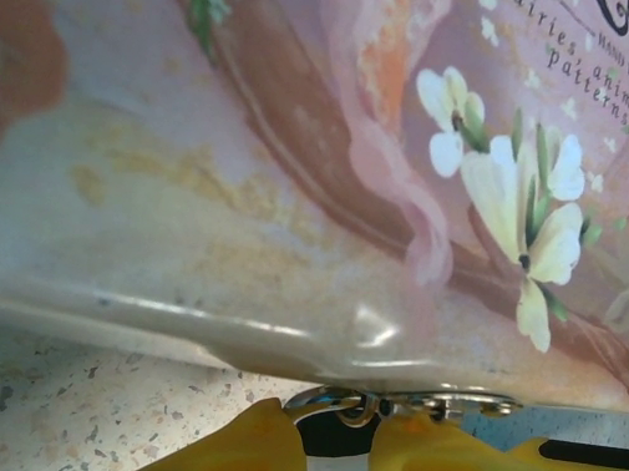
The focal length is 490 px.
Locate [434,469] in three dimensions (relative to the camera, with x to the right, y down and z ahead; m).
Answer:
(0.017, 0.033, 0.067)

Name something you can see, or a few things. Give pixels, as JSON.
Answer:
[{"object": "glossy painted metal tin", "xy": [307, 142]}]

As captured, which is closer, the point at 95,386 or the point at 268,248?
the point at 268,248

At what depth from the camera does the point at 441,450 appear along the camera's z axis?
7.0cm

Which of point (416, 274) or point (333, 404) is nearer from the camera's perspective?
point (416, 274)

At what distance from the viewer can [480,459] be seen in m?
0.068

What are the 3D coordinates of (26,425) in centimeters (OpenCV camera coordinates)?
(-6.2, 4.1, 10.5)

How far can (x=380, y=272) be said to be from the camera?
52mm

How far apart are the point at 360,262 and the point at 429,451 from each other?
0.036m

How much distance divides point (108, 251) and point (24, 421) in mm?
88

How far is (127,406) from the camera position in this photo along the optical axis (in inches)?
4.58

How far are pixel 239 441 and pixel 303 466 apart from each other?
0.035 ft

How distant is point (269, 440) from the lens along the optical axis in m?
0.074

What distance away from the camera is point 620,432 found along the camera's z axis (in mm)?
256

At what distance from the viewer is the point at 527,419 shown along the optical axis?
207mm

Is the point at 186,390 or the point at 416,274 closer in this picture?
the point at 416,274

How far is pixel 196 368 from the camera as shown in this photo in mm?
126
